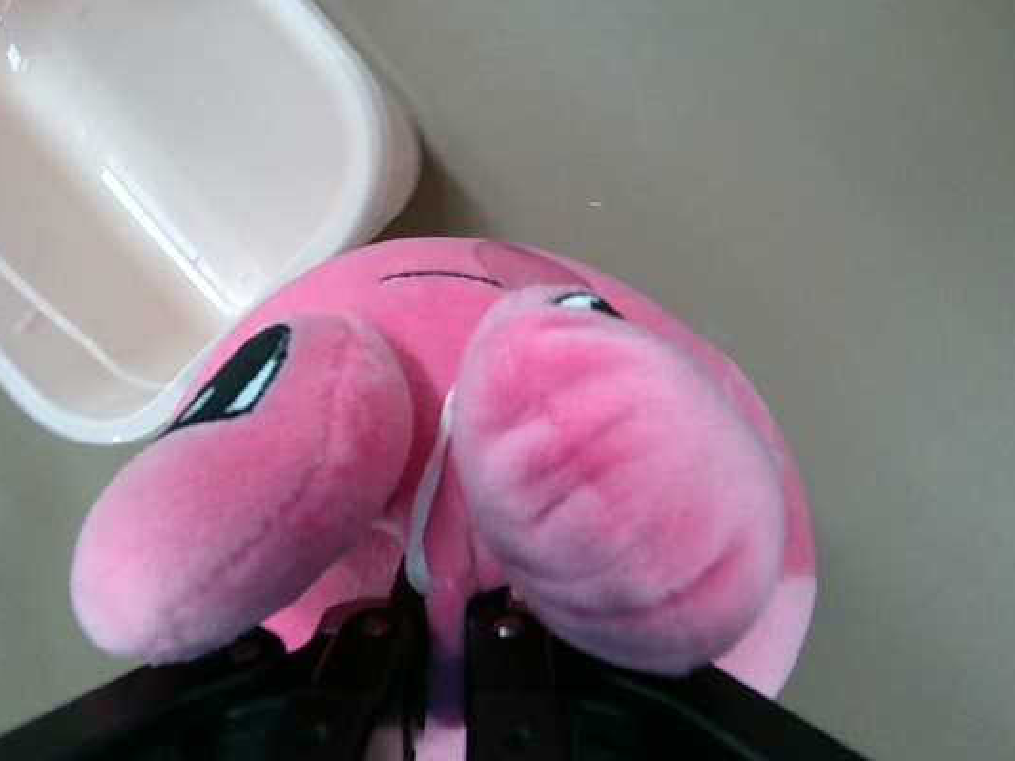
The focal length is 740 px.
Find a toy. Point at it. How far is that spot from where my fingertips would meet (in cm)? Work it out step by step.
Where the fingertips would meet: pixel (465, 574), depth ≈ 16.4 cm
Toy: pixel (477, 409), depth ≈ 10.9 cm
Forward = object depth − fingertip depth = 10.9 − 16.4 = -5.5 cm
Right of the fingertips ≈ 0.5 cm
Down from the fingertips ≈ -4.5 cm
Total distance = √(forward² + right² + down²) = √((-5.5)² + 0.5² + (-4.5)²) = 7.1 cm
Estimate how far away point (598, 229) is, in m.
0.434
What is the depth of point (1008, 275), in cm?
39.8
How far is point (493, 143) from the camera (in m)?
0.437
